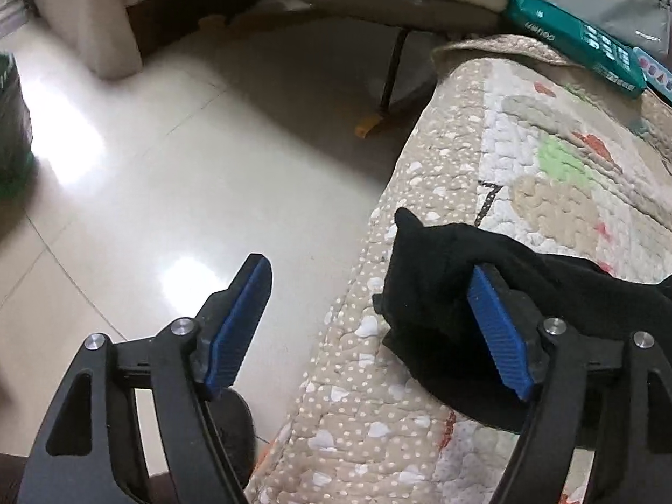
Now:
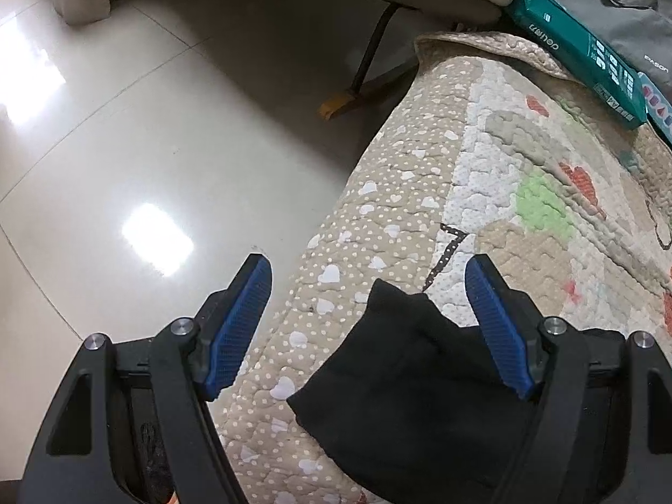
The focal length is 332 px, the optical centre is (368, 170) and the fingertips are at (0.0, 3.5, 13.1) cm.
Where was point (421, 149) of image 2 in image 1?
[452, 132]
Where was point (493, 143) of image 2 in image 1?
[510, 120]
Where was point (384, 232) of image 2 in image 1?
[433, 193]
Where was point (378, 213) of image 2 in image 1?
[426, 181]
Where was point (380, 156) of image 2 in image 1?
[419, 144]
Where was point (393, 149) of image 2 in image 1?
[429, 137]
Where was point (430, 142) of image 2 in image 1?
[458, 126]
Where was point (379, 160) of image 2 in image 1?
[419, 146]
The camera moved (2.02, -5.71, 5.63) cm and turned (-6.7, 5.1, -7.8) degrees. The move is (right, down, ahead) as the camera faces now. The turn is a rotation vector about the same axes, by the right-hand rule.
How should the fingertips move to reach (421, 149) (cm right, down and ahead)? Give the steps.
Match in image 1: (452, 132)
Lens distortion: small
Corrected for the turn = (452, 132) rotated by (6.7, -5.1, 7.8) degrees = (429, 103)
Disparity in y = 103 - 149 = -46 px
Pixels from centre = 103 - 170 = -67 px
Depth = (focal length · move down - pixels from centre · move ahead) / disparity = (332 · (-5.71) - (-67) · 5.63) / (-46) = (-1895.72 - (-377.21)) / (-46) = -1518.51 / (-46) = 33.0 cm
Right of the camera = (x - centre x) · depth / focal length = (421 - 368) · 33.0 / 332 = 5.3 cm
Down from the camera = (y - centre y) · depth / focal length = (149 - 170) · 33.0 / 332 = -2.1 cm
Offset = (right, down, depth) - fingertips = (5.3, -2.1, 33.0) - (0.0, 3.5, 13.1) = (5.3, -5.6, 19.9) cm
Between the fingers? no
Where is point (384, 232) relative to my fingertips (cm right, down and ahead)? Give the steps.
Match in image 1: (433, 193)
Lens distortion: small
Corrected for the turn = (433, 193) rotated by (6.7, -5.1, 7.8) degrees = (402, 161)
Disparity in y = 161 - 232 = -71 px
Pixels from centre = 161 - 170 = -9 px
Depth = (focal length · move down - pixels from centre · move ahead) / disparity = (332 · (-5.71) - (-9) · 5.63) / (-71) = (-1895.72 - (-50.67)) / (-71) = -1845.05 / (-71) = 26.0 cm
Right of the camera = (x - centre x) · depth / focal length = (384 - 368) · 26.0 / 332 = 1.3 cm
Down from the camera = (y - centre y) · depth / focal length = (232 - 170) · 26.0 / 332 = 4.9 cm
Offset = (right, down, depth) - fingertips = (1.3, 4.9, 26.0) - (0.0, 3.5, 13.1) = (1.3, 1.4, 12.9) cm
Between the fingers? no
